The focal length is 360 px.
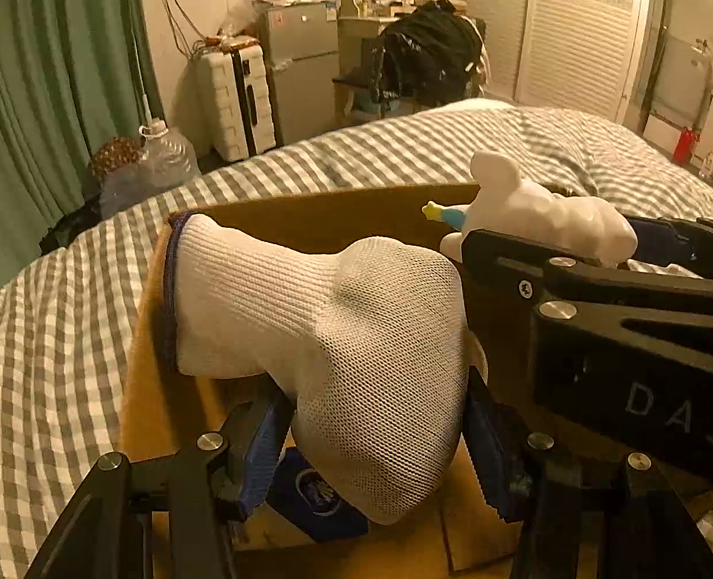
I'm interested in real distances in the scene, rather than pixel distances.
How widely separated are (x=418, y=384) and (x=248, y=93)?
1.754 m

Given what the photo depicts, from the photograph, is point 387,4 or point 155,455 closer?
point 155,455

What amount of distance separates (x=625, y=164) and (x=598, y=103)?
79.74 inches

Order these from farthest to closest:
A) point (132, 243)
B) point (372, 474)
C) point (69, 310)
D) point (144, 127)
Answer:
point (144, 127) > point (132, 243) > point (69, 310) > point (372, 474)

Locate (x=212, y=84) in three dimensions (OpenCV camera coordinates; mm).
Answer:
(-679, -939, 1349)

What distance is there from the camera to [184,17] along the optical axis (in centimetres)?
130.6

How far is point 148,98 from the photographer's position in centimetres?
152.4

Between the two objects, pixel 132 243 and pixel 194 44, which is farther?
pixel 194 44

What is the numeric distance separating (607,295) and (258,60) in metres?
1.771

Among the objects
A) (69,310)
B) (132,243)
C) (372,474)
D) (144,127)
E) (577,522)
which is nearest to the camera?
(577,522)

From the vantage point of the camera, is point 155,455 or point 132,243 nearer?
point 155,455

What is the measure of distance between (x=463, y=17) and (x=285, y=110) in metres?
1.001

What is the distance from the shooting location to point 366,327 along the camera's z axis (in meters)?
0.088

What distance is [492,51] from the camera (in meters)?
2.141

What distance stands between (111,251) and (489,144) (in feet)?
1.432

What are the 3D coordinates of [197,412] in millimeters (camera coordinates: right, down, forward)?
(-75, 58, 149)

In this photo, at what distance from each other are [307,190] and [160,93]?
186.3cm

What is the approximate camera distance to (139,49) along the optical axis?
1.310m

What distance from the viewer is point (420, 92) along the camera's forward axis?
1198 millimetres

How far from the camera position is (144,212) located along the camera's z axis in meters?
0.308

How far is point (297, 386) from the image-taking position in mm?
94

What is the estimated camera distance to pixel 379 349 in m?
0.087

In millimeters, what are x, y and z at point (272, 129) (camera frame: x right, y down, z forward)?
(-438, -820, 1668)
